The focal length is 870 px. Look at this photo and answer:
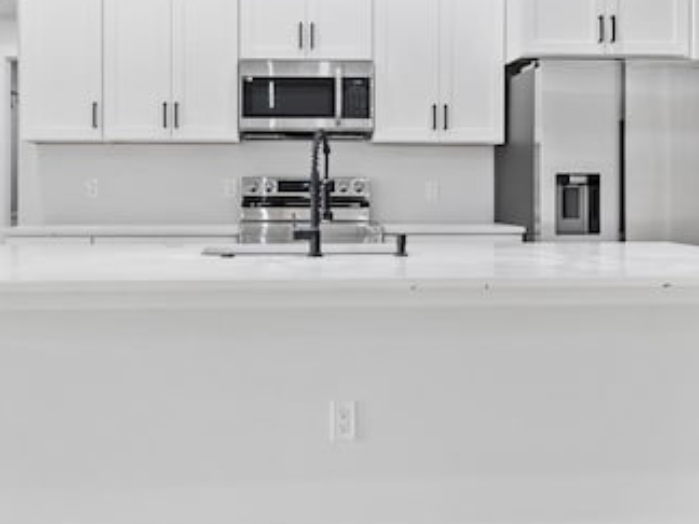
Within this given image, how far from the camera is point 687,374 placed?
8.32 ft

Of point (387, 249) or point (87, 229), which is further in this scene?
point (87, 229)

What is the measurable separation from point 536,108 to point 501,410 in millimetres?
2565

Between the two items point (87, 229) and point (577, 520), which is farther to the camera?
point (87, 229)

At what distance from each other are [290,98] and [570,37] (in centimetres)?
154

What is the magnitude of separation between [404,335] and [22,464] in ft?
3.59

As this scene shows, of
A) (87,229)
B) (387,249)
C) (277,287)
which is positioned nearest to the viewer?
(277,287)

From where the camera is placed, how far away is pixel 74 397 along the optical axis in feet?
7.72

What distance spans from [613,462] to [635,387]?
0.72ft

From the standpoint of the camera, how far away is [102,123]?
4610 millimetres

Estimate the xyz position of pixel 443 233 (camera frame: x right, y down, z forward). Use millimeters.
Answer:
(508, -158, 4752)

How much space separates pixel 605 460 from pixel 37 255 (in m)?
1.80

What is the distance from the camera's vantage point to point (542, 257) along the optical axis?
8.86 ft

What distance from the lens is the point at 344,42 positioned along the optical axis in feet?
15.5

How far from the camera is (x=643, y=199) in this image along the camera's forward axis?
15.8ft

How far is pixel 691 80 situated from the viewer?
15.9ft

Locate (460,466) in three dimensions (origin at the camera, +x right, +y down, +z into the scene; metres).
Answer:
(0.31, 0.57, 2.49)

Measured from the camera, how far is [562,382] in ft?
8.20

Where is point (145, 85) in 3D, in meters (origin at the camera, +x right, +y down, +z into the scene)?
(-1.11, -0.97, 4.62)

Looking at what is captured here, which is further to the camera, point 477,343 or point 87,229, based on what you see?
point 87,229

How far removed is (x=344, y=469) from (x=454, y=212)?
3.01 meters

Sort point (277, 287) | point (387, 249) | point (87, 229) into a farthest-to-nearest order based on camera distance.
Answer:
point (87, 229) > point (387, 249) > point (277, 287)

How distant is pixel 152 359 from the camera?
2370 millimetres
